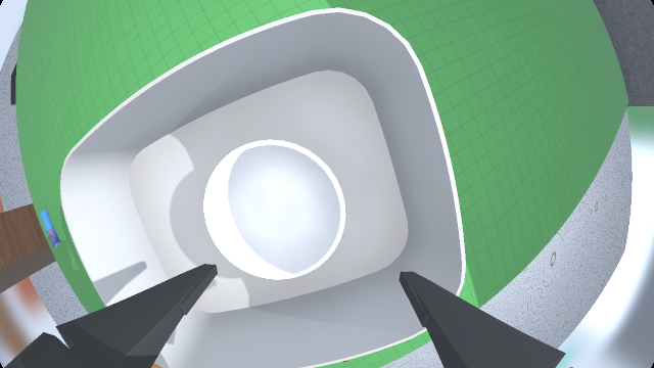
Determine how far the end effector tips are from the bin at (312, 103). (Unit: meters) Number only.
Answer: 0.107
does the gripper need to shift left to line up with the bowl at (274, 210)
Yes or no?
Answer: Yes
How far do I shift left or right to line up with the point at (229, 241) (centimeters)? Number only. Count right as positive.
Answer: -5.4
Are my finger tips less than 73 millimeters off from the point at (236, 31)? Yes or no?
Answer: No
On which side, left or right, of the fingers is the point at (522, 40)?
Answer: right
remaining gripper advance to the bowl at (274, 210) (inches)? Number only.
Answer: 2.5
